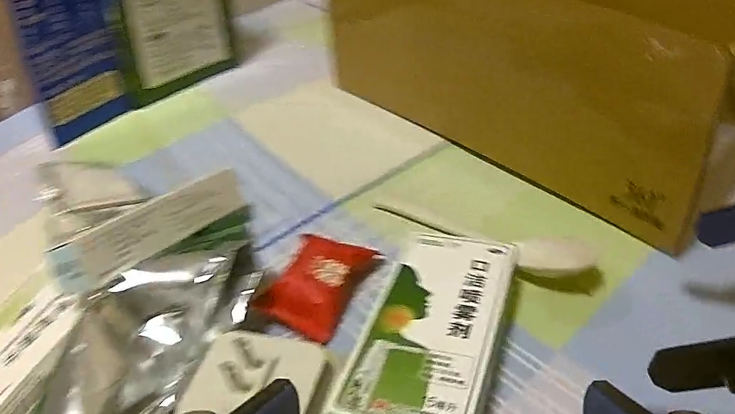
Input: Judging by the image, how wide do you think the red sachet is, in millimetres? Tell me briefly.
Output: 38 millimeters, roughly.
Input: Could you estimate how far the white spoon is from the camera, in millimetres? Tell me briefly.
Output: Somewhere near 278 millimeters.
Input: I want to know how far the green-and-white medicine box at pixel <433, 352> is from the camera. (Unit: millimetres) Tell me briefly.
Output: It's about 213 millimeters away.
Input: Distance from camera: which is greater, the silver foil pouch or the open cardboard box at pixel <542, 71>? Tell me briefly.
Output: the open cardboard box
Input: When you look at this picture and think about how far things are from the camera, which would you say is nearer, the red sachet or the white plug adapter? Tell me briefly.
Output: The white plug adapter is closer to the camera.
